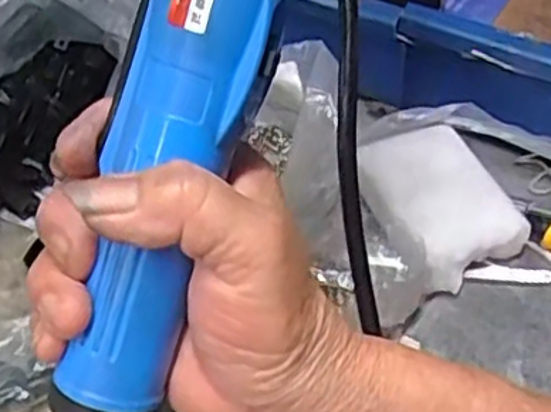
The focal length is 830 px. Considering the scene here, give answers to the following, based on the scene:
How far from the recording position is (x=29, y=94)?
0.461 meters

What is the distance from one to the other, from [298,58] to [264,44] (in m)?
0.212

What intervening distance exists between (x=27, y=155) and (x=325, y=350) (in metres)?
0.266

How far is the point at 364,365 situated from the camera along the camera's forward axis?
252 millimetres

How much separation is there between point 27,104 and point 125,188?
0.262 m

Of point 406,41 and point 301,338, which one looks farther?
point 406,41

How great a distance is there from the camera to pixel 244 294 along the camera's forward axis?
8.89 inches

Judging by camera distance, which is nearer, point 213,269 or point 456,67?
point 213,269

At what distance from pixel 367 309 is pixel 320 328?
0.198 feet

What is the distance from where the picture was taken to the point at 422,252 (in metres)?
0.378

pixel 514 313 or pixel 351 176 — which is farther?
pixel 514 313

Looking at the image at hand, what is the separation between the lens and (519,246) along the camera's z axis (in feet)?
1.322

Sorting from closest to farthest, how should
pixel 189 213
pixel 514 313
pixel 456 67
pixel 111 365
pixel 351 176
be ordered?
pixel 189 213
pixel 111 365
pixel 351 176
pixel 514 313
pixel 456 67

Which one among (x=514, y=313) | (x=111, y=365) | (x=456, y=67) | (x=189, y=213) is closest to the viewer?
(x=189, y=213)

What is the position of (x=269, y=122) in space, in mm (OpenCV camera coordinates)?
(-4, -48, 481)

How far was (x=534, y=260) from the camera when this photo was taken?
407mm

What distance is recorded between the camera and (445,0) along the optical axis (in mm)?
572

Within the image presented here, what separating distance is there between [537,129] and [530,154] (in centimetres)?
2.4

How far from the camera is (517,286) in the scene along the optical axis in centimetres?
39.7

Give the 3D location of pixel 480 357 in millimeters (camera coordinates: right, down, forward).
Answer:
(92, 68, 373)

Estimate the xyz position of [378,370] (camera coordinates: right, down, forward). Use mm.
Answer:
(31, 50, 253)

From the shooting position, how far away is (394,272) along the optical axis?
40.6cm

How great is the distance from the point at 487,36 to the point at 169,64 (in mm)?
231
